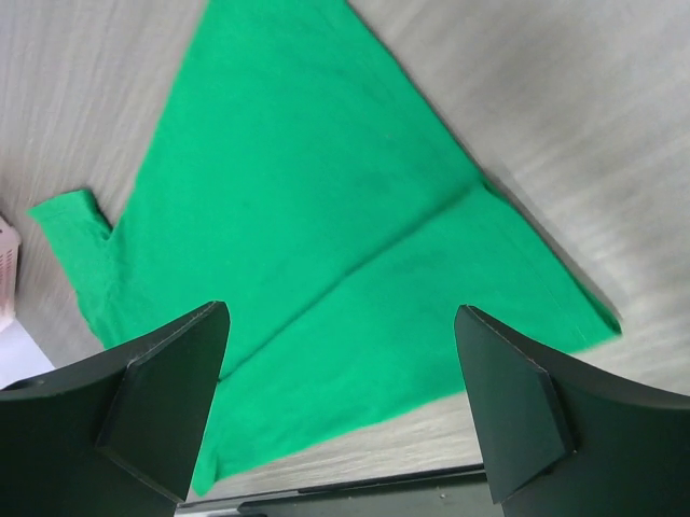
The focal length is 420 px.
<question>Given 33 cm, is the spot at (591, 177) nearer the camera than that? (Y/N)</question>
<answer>Y.</answer>
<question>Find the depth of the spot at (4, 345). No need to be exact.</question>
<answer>About 79 cm.</answer>
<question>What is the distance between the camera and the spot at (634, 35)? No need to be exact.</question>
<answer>About 18 cm.</answer>
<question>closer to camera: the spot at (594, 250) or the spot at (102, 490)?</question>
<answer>The spot at (102, 490).</answer>
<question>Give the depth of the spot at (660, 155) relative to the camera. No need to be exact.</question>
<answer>About 19 cm.</answer>
